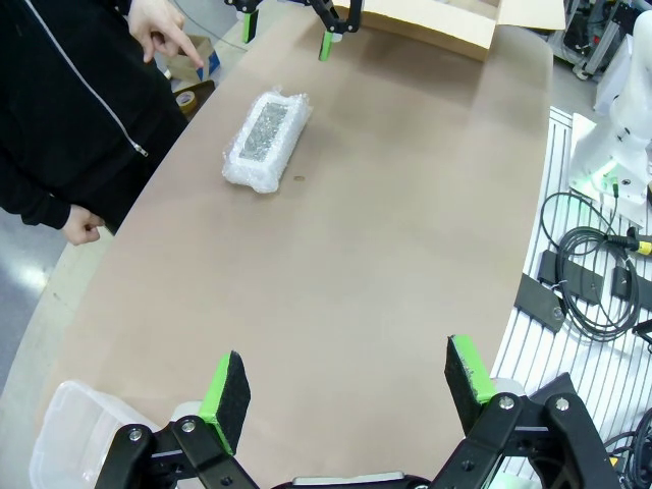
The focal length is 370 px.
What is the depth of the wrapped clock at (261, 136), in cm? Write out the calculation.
Real size: about 8.7 cm
Edge pixels: (241, 127), (294, 150)
Apparent size = sqrt((294 - 241)^2 + (150 - 127)^2) = 58 px
Depth = focal length * real size / apparent size = 370 * 8.7 / 58 = 55.5 cm
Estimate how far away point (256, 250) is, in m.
0.51
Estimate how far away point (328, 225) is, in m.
0.52
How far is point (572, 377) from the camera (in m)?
0.54
